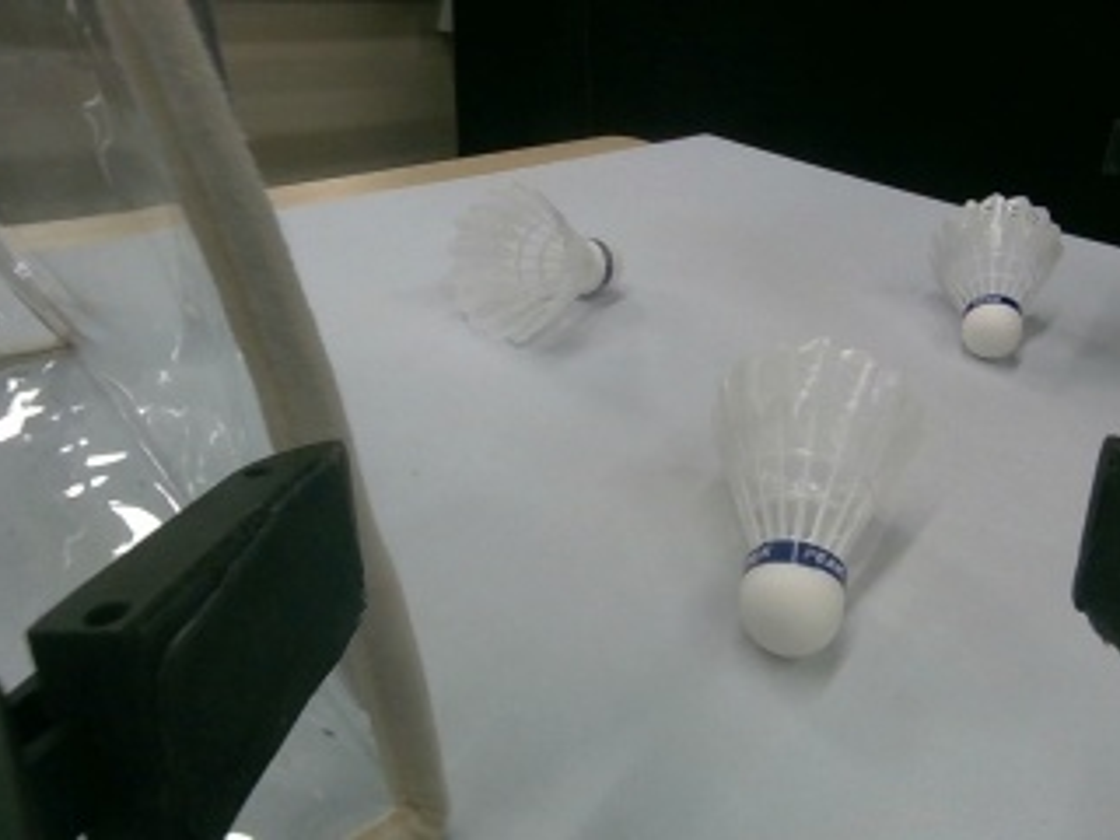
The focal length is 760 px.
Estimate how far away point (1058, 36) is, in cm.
74.8
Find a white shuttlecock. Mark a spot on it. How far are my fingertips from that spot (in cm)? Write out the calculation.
Where the fingertips would meet: pixel (706, 470), depth ≈ 11.4 cm
White shuttlecock: pixel (999, 243), depth ≈ 36.4 cm
Forward = object depth - fingertip depth = 36.4 - 11.4 = 25.0 cm
Right of the fingertips ≈ 16.2 cm
Down from the fingertips ≈ -9.3 cm
Total distance = √(forward² + right² + down²) = √(25.0² + 16.2² + (-9.3)²) = 31.2 cm
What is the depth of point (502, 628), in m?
0.193
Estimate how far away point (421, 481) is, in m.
0.240
